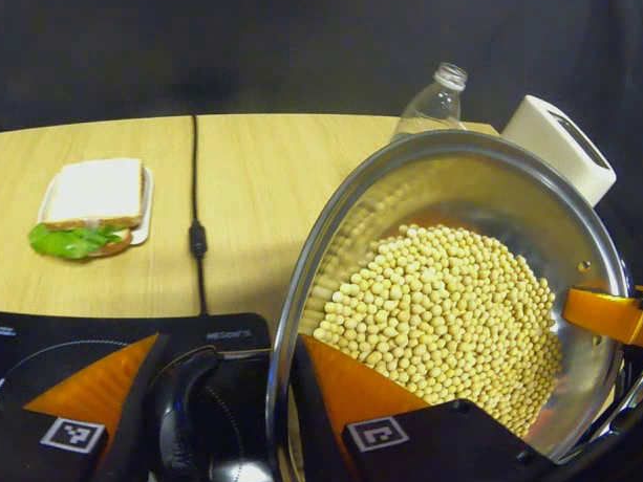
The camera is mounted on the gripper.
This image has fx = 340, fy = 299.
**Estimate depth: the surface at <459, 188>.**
21 cm

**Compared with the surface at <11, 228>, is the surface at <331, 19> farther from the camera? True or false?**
true

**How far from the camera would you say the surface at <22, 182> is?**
29 cm

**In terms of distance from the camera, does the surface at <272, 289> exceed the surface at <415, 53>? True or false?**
false

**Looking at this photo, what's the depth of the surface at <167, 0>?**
33 cm

